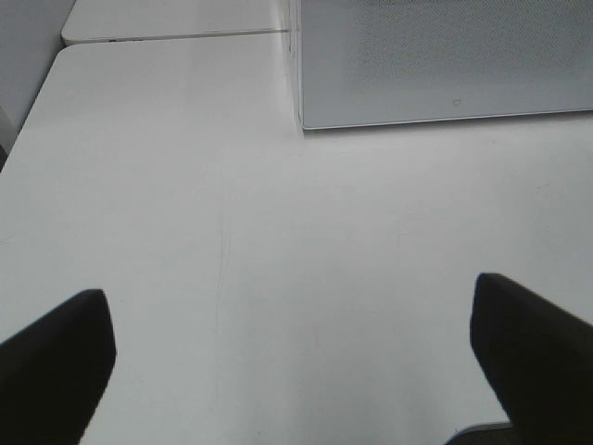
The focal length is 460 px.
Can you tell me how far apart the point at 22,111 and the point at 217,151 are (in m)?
0.263

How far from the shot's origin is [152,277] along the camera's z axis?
0.424m

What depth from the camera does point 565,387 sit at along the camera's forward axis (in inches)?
3.35

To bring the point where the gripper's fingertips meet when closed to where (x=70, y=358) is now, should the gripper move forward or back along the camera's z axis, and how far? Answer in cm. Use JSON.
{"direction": "back", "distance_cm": 2.1}

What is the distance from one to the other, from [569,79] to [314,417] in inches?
17.15

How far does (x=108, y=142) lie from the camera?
1.802 feet

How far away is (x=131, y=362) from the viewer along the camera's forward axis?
14.65 inches

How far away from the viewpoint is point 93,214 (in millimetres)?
477

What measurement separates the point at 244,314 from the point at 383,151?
0.806 feet

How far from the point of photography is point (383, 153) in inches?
20.40

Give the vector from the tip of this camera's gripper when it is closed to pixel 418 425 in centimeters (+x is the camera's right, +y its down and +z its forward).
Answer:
(8.9, 13.0, 21.3)

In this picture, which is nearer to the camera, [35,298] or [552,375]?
[552,375]

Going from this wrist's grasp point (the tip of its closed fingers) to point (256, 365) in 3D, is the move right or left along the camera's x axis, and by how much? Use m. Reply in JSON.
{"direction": "left", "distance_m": 0.031}

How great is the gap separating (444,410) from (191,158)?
0.359 metres

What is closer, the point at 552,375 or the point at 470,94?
the point at 552,375

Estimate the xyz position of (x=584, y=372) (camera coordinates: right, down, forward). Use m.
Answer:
(0.050, 0.029, 0.080)

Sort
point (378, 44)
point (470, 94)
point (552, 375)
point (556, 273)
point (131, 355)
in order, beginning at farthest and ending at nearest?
point (470, 94) > point (378, 44) > point (556, 273) > point (131, 355) > point (552, 375)

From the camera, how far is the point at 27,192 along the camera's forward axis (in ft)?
1.643

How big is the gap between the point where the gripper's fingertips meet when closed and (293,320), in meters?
0.279

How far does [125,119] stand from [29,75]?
0.151m

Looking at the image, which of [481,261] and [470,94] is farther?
[470,94]

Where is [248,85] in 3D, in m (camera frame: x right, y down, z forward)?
(-0.062, -0.156, 0.613)

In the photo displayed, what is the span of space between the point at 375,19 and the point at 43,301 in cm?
39.8

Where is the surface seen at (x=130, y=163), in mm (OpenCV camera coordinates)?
(-188, -44, 524)

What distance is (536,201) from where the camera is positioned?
464mm

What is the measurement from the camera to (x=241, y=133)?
0.551 m

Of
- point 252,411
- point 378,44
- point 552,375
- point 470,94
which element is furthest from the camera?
point 470,94
